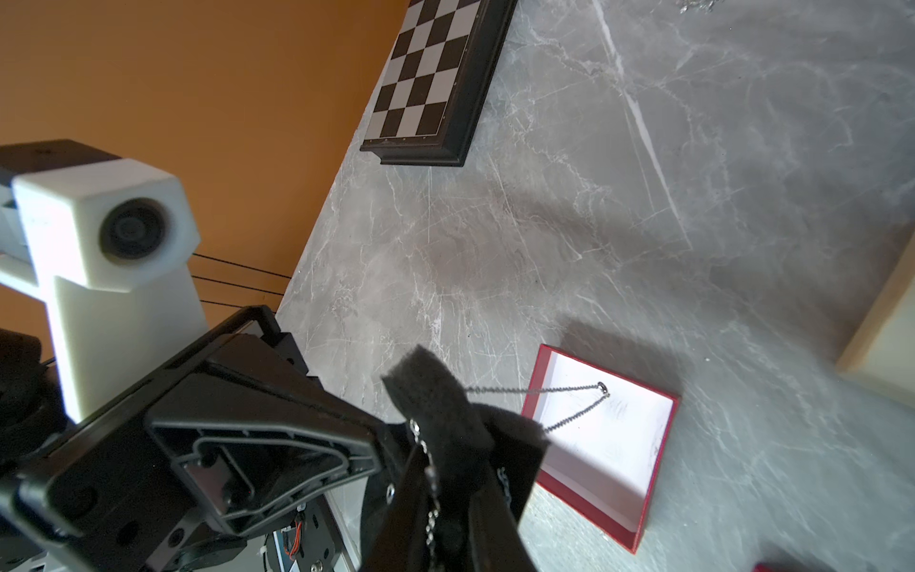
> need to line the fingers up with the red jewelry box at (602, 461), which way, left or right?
right
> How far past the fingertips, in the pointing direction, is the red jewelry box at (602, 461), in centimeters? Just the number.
7.9
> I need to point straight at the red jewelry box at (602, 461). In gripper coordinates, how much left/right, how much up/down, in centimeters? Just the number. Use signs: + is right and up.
[10.2, -10.9]
